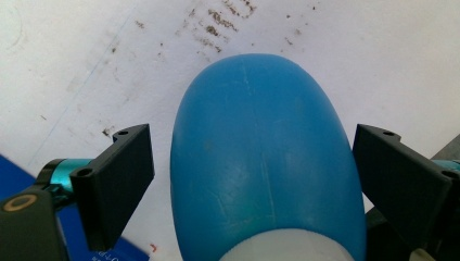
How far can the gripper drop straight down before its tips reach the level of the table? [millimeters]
I'd estimate 107 millimetres.
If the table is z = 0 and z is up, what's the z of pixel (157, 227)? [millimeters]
It's 0 millimetres up.
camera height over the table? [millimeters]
It's 214 millimetres up.
